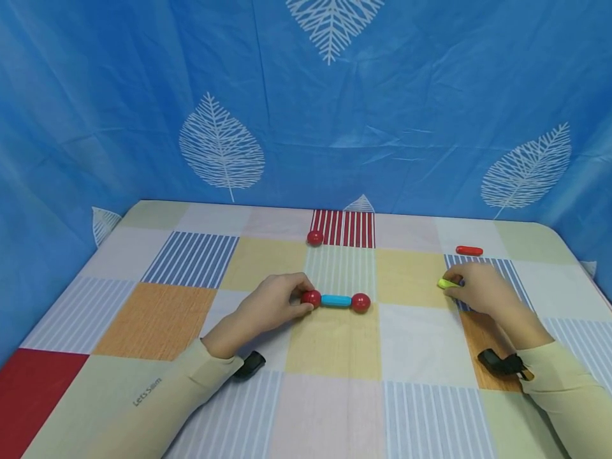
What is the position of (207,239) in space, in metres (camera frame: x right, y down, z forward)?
(-0.206, 0.024, 0.645)

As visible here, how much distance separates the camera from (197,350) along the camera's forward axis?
1.258 ft

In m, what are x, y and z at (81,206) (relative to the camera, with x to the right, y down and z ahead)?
(-0.407, -0.047, 0.577)

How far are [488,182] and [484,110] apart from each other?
0.581 ft

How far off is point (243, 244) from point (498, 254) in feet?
1.79

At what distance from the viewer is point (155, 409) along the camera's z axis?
350 mm

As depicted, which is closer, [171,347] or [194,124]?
[171,347]

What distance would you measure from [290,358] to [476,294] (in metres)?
0.31

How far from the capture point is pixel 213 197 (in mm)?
709

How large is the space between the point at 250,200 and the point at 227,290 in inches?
9.90

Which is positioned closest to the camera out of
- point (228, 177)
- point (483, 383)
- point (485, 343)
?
point (483, 383)

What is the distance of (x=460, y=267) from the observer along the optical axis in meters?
0.49

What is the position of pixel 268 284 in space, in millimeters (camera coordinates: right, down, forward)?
(-56, 93, 458)

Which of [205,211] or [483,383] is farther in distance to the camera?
[205,211]

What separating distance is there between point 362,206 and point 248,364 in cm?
43.8

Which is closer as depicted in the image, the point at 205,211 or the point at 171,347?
the point at 171,347

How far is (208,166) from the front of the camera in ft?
2.08

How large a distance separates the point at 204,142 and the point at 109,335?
39.7cm

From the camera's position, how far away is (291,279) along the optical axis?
1.534 ft

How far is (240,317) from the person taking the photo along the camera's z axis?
1.392 feet

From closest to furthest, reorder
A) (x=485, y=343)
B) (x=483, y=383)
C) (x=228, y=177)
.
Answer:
(x=483, y=383)
(x=485, y=343)
(x=228, y=177)

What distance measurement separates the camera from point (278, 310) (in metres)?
0.44

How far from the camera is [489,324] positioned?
1.630 feet
